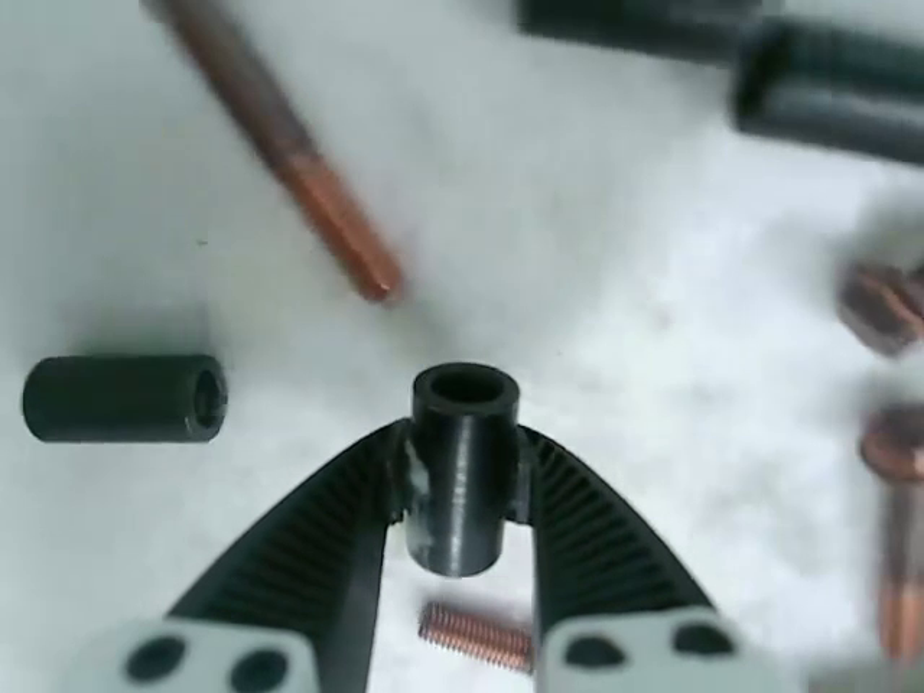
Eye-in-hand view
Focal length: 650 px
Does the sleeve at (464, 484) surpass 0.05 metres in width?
No
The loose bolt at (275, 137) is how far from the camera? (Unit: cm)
10.4 centimetres
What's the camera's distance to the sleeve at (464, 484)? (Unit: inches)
4.3 inches
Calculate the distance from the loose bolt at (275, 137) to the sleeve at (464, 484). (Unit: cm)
6.4 centimetres
